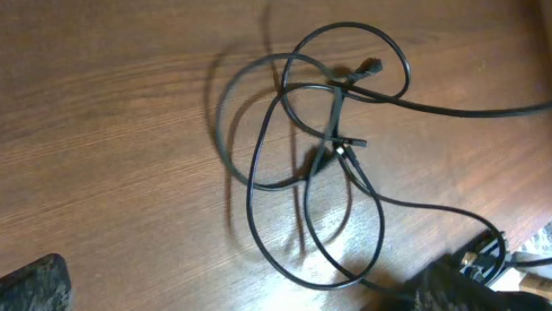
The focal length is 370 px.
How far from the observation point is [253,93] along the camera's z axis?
397 mm

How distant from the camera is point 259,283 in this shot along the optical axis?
387 millimetres

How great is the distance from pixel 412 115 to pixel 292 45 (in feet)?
0.711

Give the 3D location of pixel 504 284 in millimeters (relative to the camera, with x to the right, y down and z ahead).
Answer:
(363, 205, 608)

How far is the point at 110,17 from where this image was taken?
32.1cm

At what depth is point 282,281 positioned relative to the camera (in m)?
0.402

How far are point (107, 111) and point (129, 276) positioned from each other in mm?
147

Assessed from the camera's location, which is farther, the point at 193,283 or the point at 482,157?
the point at 482,157

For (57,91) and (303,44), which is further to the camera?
(303,44)

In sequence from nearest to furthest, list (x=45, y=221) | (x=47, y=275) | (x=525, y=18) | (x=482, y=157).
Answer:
(x=47, y=275), (x=45, y=221), (x=482, y=157), (x=525, y=18)

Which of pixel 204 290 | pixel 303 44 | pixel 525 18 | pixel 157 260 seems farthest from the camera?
pixel 525 18

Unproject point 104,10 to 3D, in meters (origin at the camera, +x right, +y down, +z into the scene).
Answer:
(-0.155, -0.131, 0.318)

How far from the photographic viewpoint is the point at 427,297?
9.8cm

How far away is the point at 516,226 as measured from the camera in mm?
664

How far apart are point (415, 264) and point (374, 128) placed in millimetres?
199

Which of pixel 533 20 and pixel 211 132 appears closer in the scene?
pixel 211 132

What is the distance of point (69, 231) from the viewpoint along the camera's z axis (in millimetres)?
294

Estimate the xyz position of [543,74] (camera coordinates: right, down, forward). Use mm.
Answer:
(534, -163, 758)

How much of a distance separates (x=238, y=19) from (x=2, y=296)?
37.0 centimetres

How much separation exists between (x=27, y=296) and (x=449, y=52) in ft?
2.111

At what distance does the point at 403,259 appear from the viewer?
50.8 cm

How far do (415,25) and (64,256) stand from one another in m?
0.538

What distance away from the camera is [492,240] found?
1.976ft
